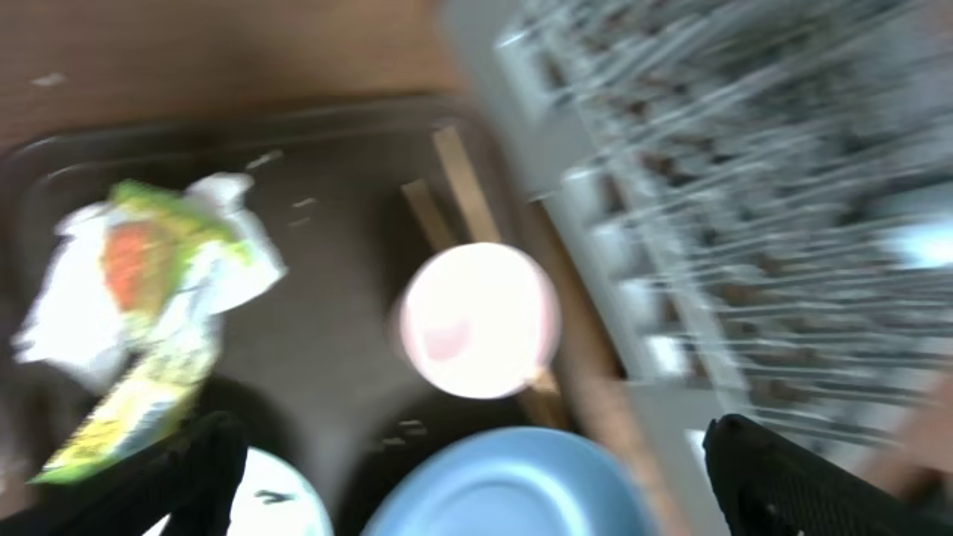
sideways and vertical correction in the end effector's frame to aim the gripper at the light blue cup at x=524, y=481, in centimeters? Go 3.0 cm to the right and 19.6 cm down.
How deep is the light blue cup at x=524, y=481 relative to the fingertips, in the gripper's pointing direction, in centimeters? 15.5 cm.
